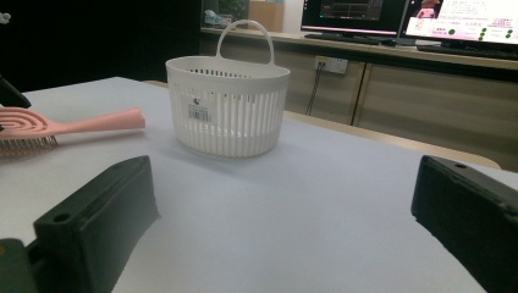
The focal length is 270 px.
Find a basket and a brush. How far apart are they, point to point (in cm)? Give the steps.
Basket: pixel (229, 106), depth ≈ 29.4 cm
Brush: pixel (66, 126), depth ≈ 32.2 cm
Gap across the image ≈ 20.3 cm
Depth gap = 32.2 - 29.4 = 2.8 cm
Straight-line distance = √(gap across the image² + depth gap²) = √(20.3² + 2.8²) = 20.5 cm
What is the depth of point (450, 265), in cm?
20.0
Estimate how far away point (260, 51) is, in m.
1.56
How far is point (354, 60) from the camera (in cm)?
134.9
